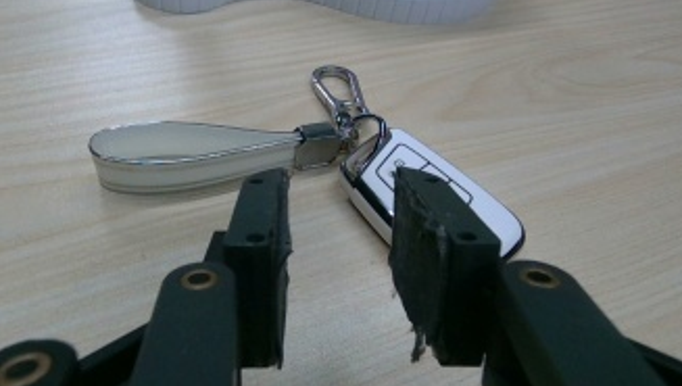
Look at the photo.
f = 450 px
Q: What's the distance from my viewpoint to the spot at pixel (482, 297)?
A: That's 7.5 cm.
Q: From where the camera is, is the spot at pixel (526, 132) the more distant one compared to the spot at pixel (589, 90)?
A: no
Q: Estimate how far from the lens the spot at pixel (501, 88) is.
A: About 23.8 cm.
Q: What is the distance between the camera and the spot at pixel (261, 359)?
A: The camera is 7.9 cm from the spot at pixel (261, 359).
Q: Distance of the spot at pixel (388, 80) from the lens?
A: The spot at pixel (388, 80) sits about 22.5 cm away.
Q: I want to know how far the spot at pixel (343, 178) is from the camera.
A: Around 16.5 cm.
